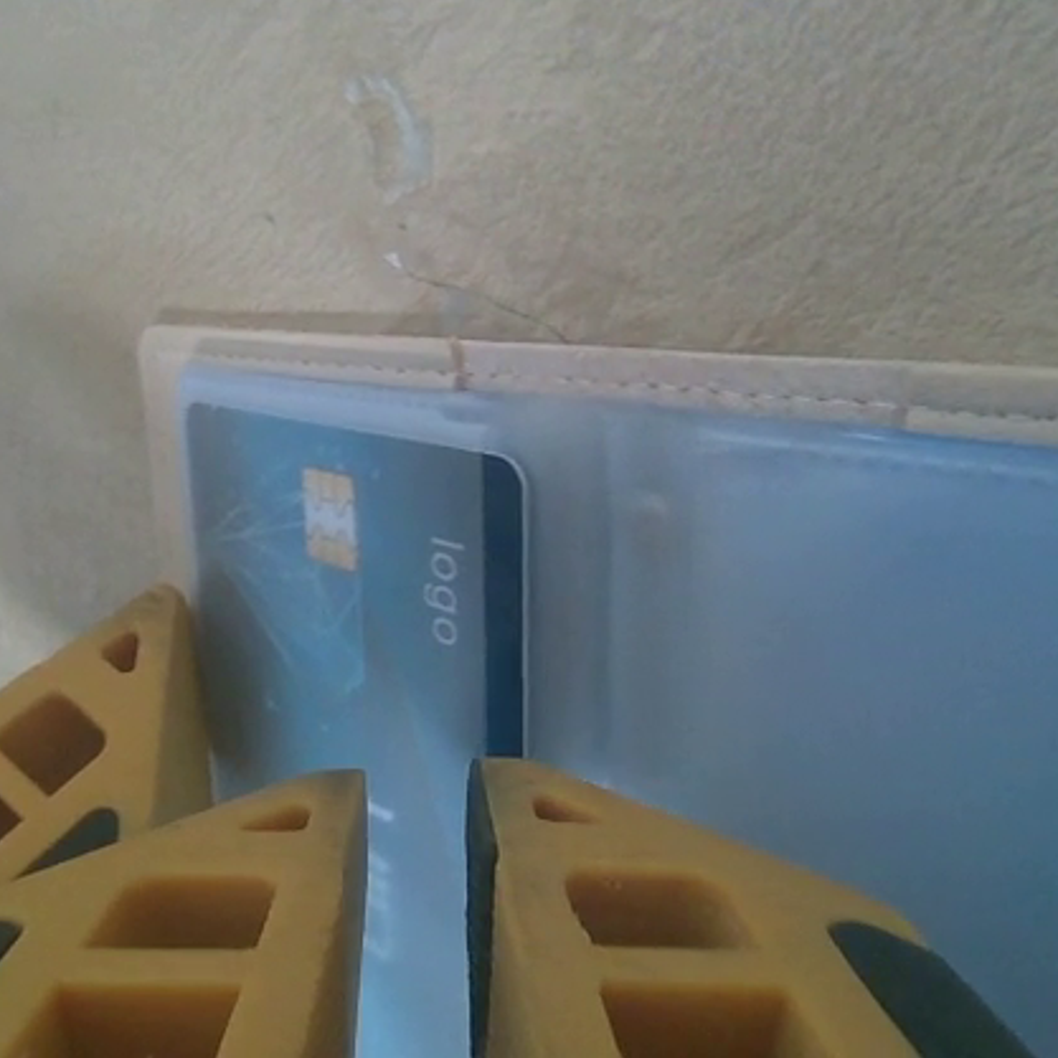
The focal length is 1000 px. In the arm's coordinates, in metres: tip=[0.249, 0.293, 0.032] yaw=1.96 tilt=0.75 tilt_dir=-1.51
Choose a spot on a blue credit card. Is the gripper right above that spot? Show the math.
Blue credit card: at (348, 582)
Where the gripper would land: (512, 750)
Gap right in the image ~ -0.022 m
Gap up in the image ~ 0.013 m
Image right, in the arm's axes = (cos(yaw), sin(yaw)) = (cos(1.96), sin(1.96)) = (-0.379, 0.925)
Image up, in the arm's axes = (-sin(yaw), cos(yaw)) = (-0.925, -0.379)
Move = gap right * image right + gap up * image up = -0.022 * (-0.379, 0.925) + 0.013 * (-0.925, -0.379) = (-0.004, -0.025) m
New position = tip + move = (0.249, 0.293) + (-0.004, -0.025) = (0.245, 0.268) m
Distance to move = sqrt((-0.004)**2 + (-0.025)**2) = 0.025 m
Lined up (within 0.02 m)? 0.025 >= 0.02, so no
